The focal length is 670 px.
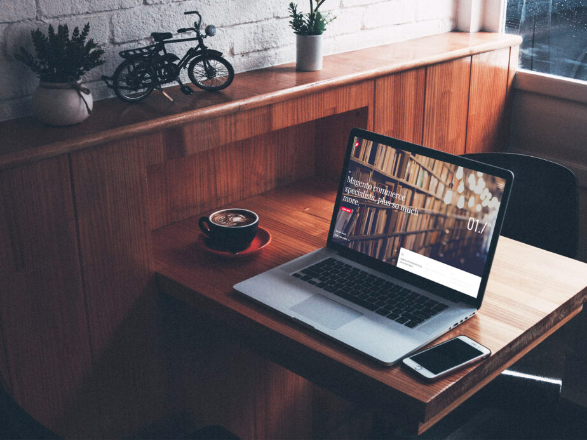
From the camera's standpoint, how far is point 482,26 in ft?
7.25

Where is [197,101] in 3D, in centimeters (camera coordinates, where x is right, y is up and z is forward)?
(-20, 25, 139)

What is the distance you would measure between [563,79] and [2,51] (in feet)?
5.26

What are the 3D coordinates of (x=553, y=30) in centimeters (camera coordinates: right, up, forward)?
(83, 60, 212)

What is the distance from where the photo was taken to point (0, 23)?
1214 mm

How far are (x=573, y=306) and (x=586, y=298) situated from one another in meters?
0.06

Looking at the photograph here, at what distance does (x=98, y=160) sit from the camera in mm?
1207

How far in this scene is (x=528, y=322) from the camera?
1.20 m

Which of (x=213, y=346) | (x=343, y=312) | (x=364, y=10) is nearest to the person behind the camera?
(x=343, y=312)

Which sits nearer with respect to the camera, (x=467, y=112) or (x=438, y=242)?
(x=438, y=242)

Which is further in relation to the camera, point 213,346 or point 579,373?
point 579,373

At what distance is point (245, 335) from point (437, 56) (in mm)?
968

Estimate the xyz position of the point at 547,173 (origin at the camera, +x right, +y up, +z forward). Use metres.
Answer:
(0.67, 0.12, 1.75)

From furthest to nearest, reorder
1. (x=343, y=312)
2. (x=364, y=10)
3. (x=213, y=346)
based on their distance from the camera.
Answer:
(x=364, y=10), (x=213, y=346), (x=343, y=312)

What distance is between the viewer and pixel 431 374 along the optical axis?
41.2 inches

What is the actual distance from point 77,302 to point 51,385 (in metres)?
0.17

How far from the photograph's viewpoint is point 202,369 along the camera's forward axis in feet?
5.24

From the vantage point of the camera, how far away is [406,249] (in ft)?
4.39

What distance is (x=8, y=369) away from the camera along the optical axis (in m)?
1.19

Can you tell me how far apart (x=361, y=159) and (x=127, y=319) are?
59 cm

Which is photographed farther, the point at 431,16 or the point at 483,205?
the point at 431,16

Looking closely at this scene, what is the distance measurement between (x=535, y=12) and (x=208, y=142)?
1.33 meters

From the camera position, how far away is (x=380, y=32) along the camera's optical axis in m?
1.97
